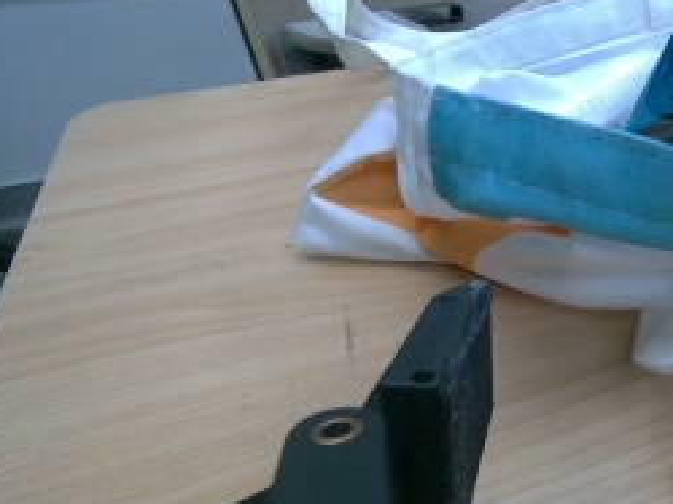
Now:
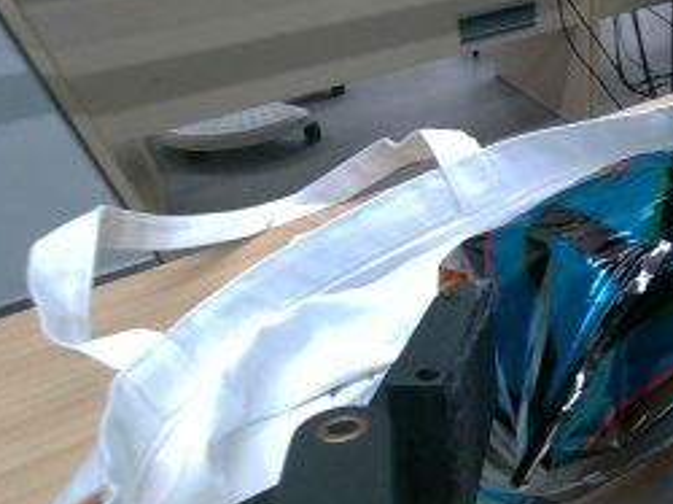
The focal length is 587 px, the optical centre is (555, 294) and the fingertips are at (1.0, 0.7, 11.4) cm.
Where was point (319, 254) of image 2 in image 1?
[529, 34]
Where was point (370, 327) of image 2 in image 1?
[560, 107]
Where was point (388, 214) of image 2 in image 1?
[588, 14]
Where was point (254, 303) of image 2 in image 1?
[474, 59]
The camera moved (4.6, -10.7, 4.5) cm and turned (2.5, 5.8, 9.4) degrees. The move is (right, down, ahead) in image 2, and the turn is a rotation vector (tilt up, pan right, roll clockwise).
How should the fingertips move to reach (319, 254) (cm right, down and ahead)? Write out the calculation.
In image 1: (529, 34)
Lens distortion: small
Corrected for the turn = (529, 34) rotated by (-2.5, -5.8, -9.4) degrees = (430, 73)
Disparity in y = 73 - 254 = -181 px
Pixels from centre = 73 - 294 = -221 px
Depth = (focal length * move down - pixels from centre * move ahead) / disparity = (587 * (-10.7) - (-221) * 4.5) / (-181) = (-6280.9 - (-994.5)) / (-181) = -5286.4 / (-181) = 29.2 cm
Right of the camera = (x - centre x) * depth / focal length = (319 - 555) * 29.2 / 587 = -11.7 cm
Down from the camera = (y - centre y) * depth / focal length = (254 - 294) * 29.2 / 587 = -2.0 cm
From the fingertips = (right, down, depth) - fingertips = (-11.7, -2.0, 29.2) - (1.0, 0.7, 11.4) = (-12.7, -2.7, 17.8) cm
Is that point where the fingertips would close? no
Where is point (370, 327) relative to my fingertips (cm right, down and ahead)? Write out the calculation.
In image 1: (560, 107)
Lens distortion: small
Corrected for the turn = (560, 107) rotated by (-2.5, -5.8, -9.4) degrees = (473, 140)
Disparity in y = 140 - 327 = -187 px
Pixels from centre = 140 - 294 = -154 px
Depth = (focal length * move down - pixels from centre * move ahead) / disparity = (587 * (-10.7) - (-154) * 4.5) / (-187) = (-6280.9 - (-693)) / (-187) = -5587.9 / (-187) = 29.9 cm
Right of the camera = (x - centre x) * depth / focal length = (370 - 555) * 29.9 / 587 = -9.4 cm
Down from the camera = (y - centre y) * depth / focal length = (327 - 294) * 29.9 / 587 = 1.7 cm
From the fingertips = (right, down, depth) - fingertips = (-9.4, 1.7, 29.9) - (1.0, 0.7, 11.4) = (-10.4, 1.0, 18.5) cm
Is that point where the fingertips would close? no
